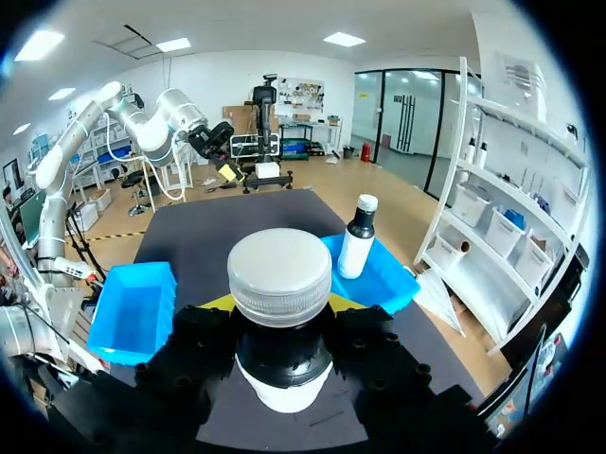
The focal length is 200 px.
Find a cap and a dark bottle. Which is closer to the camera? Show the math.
Cap: at (280, 272), depth ≈ 7.5 cm
Dark bottle: at (356, 236), depth ≈ 39.1 cm
Depths: 7.5 < 39.1
Closer: cap
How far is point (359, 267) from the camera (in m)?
0.43
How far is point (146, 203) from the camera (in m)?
2.26
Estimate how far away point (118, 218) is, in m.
1.93
